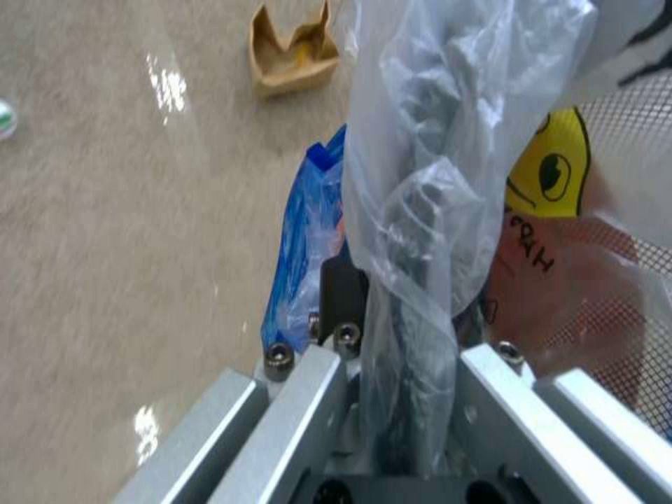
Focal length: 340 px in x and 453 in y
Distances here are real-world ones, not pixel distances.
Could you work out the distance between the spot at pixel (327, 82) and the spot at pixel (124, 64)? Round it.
about 12 inches

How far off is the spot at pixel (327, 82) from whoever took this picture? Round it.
about 23 inches

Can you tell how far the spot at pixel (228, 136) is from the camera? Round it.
about 20 inches

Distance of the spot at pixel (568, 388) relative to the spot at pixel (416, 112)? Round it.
about 2 inches

